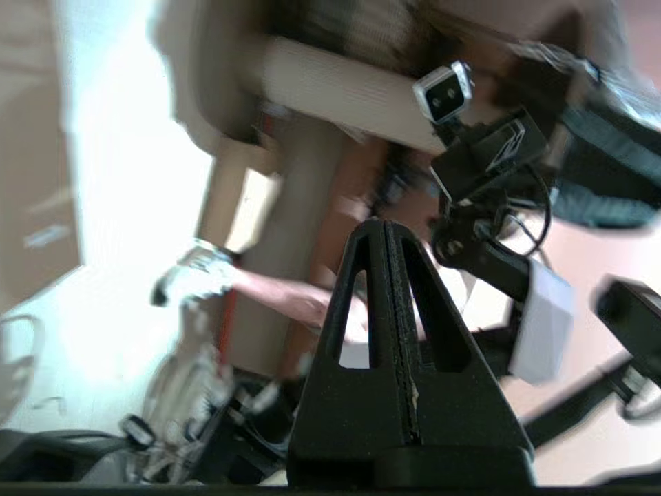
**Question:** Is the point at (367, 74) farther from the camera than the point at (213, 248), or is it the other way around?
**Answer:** point at (213, 248)

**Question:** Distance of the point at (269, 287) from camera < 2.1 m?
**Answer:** Yes.

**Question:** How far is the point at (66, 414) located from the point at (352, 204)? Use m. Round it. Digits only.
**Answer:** 0.85

